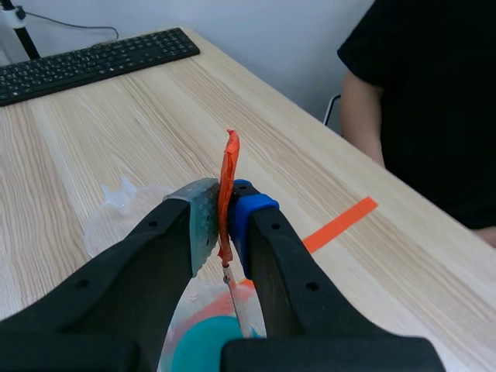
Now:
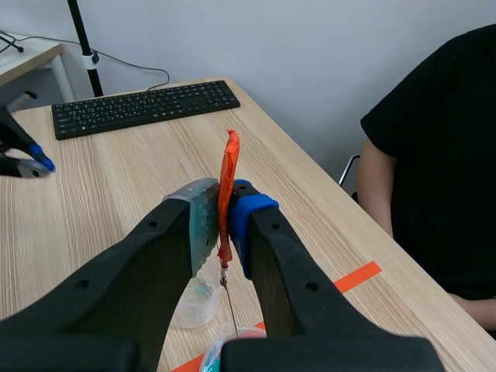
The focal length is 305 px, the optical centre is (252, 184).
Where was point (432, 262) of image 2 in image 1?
[431, 195]
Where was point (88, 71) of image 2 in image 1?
[15, 30]
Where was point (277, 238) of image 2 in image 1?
on the gripper
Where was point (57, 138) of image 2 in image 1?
out of view
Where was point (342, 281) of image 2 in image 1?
[334, 223]
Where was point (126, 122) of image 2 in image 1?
[68, 83]
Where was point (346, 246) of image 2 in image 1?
[335, 184]
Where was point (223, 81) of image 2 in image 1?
[178, 29]
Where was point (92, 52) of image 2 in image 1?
[16, 7]
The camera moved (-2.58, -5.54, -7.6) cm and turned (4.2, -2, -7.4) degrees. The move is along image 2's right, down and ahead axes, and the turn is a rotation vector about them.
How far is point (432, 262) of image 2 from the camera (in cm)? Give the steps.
Match in image 1: (431, 195)
Lens distortion: small
Corrected for the turn = (431, 195) rotated by (-4.2, 2, 7.4) degrees = (443, 242)
Parallax in y = 242 - 262 = -20 px
Pixels from centre = 242 - 184 = 58 px
Depth = (focal length × move down - pixels from centre × move ahead) / parallax = (305 × (-5.54) - 58 × (-7.6)) / (-20) = (-1689.7 - (-440.8)) / (-20) = -1248.9 / (-20) = 62.4 cm
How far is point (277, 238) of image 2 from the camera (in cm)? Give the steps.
Match in image 1: it moves with the camera, so can't triangulate
Estimated depth ≈ 8.3 cm
